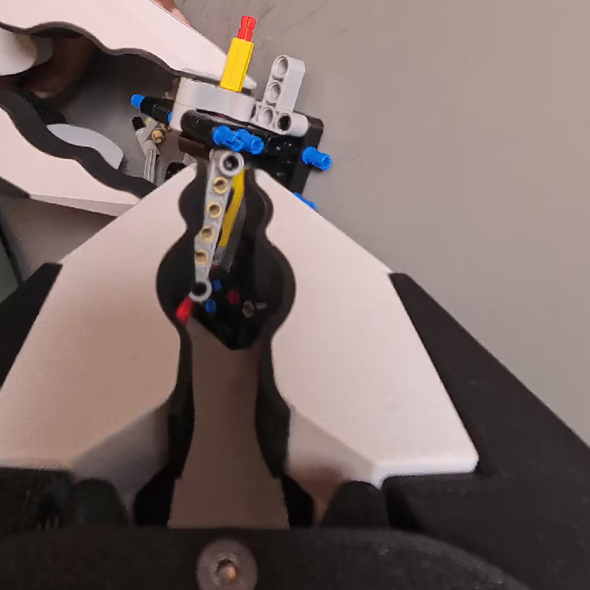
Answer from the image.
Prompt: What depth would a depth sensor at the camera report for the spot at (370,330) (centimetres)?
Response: Looks like 8.6cm.

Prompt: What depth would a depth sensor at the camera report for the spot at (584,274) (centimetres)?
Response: Looks like 12.7cm.

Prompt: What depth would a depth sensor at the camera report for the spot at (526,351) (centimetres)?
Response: Looks like 13.8cm.

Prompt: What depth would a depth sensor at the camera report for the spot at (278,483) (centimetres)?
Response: Looks like 19.9cm.

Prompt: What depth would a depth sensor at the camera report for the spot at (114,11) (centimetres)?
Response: Looks like 14.8cm.

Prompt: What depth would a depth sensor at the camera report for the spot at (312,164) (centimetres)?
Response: Looks like 16.2cm.

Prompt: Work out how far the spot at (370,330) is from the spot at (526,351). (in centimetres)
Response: It comes to 6.9cm.

